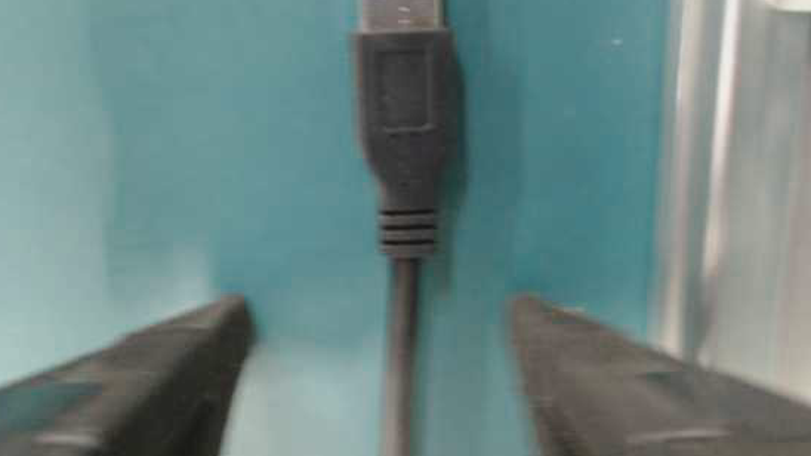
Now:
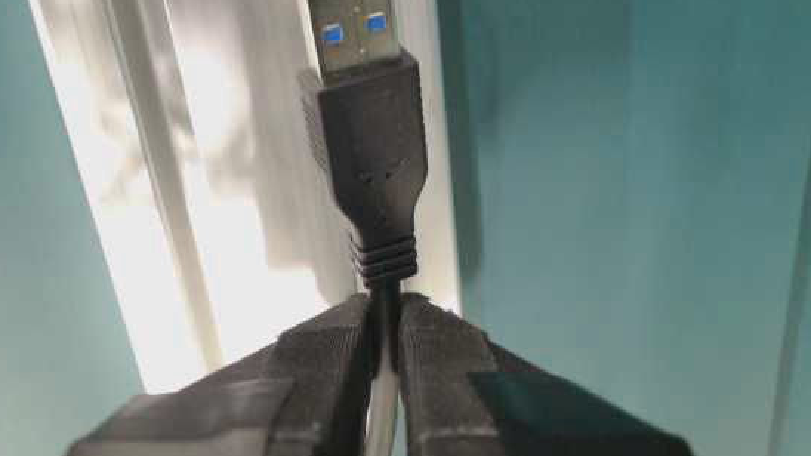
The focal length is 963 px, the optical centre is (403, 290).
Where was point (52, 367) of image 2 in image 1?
out of view
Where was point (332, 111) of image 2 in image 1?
moved
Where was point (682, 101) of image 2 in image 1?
out of view
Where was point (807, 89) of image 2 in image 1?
out of view
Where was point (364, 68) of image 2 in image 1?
moved
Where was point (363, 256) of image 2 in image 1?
moved
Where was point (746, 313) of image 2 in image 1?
out of view
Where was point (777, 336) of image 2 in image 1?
out of view
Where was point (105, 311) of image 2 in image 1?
out of view
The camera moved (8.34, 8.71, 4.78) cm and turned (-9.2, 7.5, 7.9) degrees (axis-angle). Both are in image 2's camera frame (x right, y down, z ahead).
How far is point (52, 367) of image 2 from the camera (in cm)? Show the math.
Same point in image 1: out of view, so can't triangulate
Depth by eye: about 19.3 cm
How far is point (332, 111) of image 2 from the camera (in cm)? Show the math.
Same point in image 1: it moved, so can't triangulate
Depth by eye: about 12.2 cm
